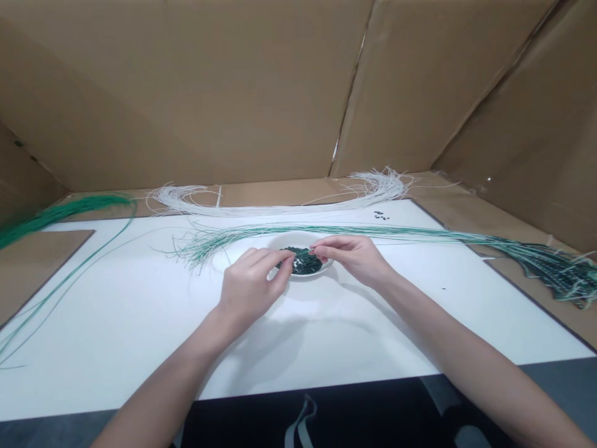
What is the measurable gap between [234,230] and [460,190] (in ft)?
2.095

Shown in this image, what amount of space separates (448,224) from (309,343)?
1.423 ft

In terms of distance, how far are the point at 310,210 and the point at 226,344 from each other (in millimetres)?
381

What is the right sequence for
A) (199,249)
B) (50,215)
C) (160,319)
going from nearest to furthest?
(160,319) → (199,249) → (50,215)

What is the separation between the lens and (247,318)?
0.641ft

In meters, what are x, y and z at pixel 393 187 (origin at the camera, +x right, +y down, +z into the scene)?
(0.254, -0.132, 0.574)

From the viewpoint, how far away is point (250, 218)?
456 millimetres

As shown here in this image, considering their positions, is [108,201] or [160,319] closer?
[160,319]

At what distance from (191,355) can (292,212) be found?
0.380 m

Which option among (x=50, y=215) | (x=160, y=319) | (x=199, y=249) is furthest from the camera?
(x=50, y=215)

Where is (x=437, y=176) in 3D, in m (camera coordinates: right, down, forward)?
(0.433, -0.201, 0.689)

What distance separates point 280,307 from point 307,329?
0.165 feet

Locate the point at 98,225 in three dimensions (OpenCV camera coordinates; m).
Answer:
(-0.471, 0.005, 0.402)

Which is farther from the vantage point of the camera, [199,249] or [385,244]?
[385,244]

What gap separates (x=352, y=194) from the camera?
0.560 meters

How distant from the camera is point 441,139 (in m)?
0.616

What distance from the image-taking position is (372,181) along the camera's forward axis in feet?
2.048

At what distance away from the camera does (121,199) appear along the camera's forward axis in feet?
1.555

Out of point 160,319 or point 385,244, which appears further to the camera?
point 385,244

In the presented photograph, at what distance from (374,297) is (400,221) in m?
0.256

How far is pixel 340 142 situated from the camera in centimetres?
56.5

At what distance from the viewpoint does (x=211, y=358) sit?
0.610 feet

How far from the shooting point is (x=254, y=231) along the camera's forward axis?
42.0cm
